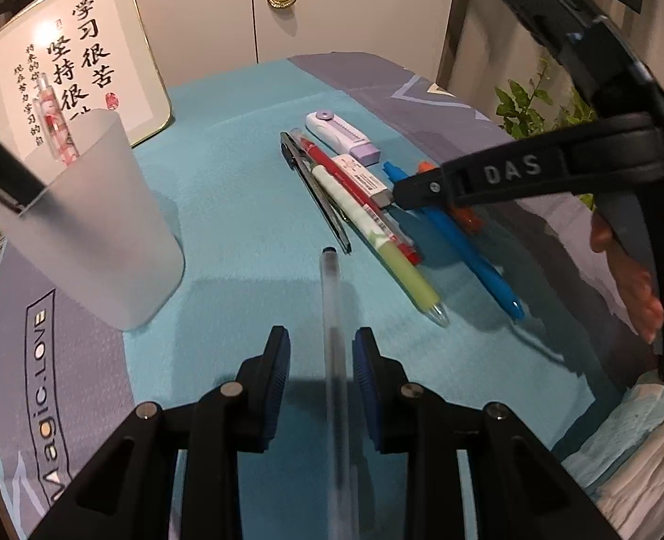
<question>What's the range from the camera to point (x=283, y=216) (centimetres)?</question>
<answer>17.3</answer>
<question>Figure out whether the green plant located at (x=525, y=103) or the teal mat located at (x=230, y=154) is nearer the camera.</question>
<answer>teal mat</answer>
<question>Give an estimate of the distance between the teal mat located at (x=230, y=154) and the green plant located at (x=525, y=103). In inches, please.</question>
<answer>20.1</answer>
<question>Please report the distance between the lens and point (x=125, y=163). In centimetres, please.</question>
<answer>8.5</answer>
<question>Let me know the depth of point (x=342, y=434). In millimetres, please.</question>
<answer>108</answer>
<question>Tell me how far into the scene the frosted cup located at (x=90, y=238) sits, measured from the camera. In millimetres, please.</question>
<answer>79</answer>
